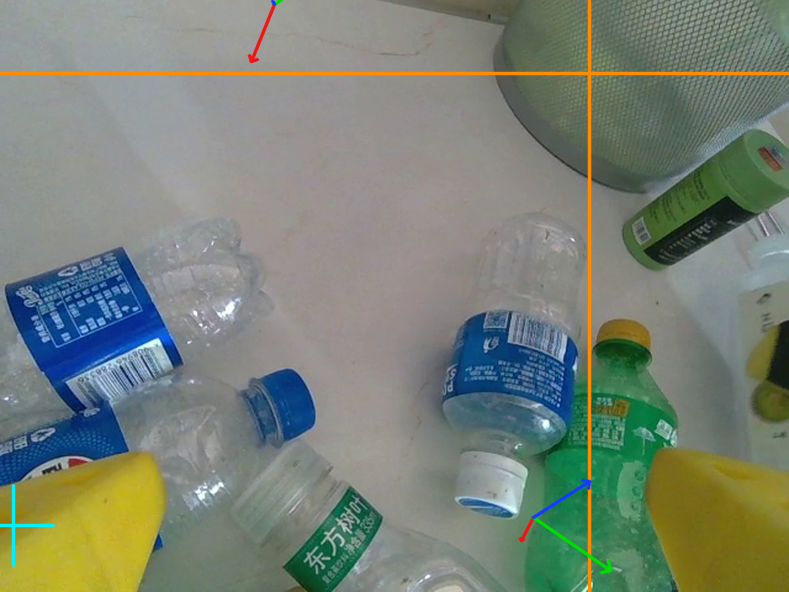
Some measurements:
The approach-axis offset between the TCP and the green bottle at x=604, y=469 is 98 millimetres.
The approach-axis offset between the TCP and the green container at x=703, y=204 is 250 millimetres.
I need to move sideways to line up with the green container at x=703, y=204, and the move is 204 millimetres to the right.
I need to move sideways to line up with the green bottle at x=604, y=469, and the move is 95 millimetres to the right.
